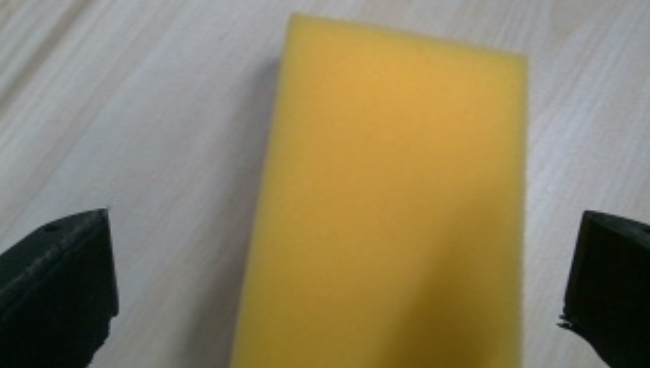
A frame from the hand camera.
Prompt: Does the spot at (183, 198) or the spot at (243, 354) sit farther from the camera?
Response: the spot at (183, 198)

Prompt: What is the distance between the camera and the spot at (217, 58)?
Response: 15.5 centimeters

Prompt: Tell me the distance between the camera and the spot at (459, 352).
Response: 11.4 centimeters

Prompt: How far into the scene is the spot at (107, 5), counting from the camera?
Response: 15.4 centimeters

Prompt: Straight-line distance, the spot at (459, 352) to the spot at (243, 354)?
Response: 5.3 centimeters

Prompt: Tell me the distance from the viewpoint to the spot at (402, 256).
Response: 11.8 centimeters

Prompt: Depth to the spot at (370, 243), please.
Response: 11.8 centimeters

